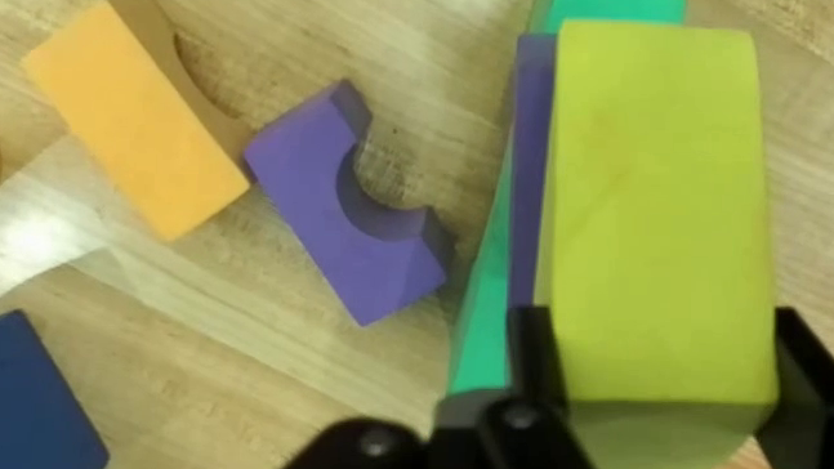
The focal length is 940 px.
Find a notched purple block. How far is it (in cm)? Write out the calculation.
Location: (349, 228)
Edge pixels: (291, 111), (412, 304)
Size in the image = √((412 - 291)² + (304 - 111)²) = 228 px
Physical size ≈ 7.8 cm
Depth = focal length × physical size / size in the image = 940 × 7.8 / 228 = 32.2 cm
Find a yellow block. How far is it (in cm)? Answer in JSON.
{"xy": [659, 202], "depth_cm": 16.3}
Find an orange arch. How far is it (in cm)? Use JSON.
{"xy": [137, 119], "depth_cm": 31.2}
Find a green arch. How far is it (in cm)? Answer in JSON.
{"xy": [485, 306], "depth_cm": 29.0}
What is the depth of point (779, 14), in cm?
33.4
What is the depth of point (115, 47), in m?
0.306
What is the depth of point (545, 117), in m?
0.196
